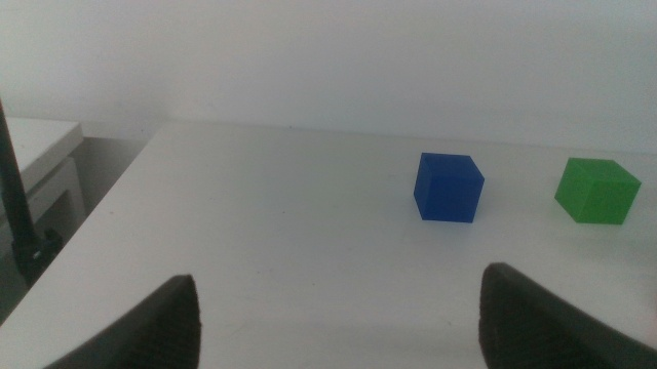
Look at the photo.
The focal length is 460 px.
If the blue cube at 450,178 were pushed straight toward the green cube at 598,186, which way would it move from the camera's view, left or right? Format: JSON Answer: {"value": "right"}
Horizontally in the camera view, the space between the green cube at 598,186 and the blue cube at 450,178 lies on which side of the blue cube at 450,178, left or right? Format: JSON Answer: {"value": "right"}
